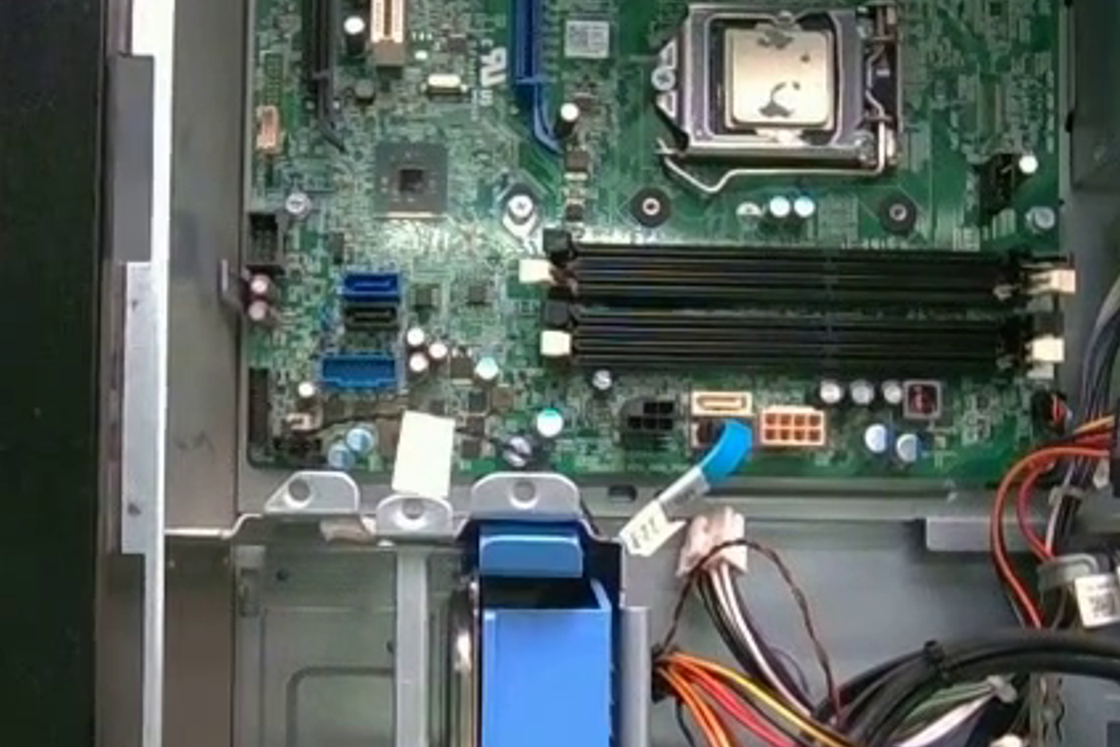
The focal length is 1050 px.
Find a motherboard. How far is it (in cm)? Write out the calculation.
Position in the image: (636, 162)
Endpoints: (250, 181), (1060, 181)
Apparent size = 1060 - 250 = 810 px
Actual size ≈ 24.8 cm
Depth = focal length × actual size / apparent size = 1050 × 24.8 / 810 = 32.1 cm
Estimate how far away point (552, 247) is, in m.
0.304
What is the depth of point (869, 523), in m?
0.326
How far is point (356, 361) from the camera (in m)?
0.312
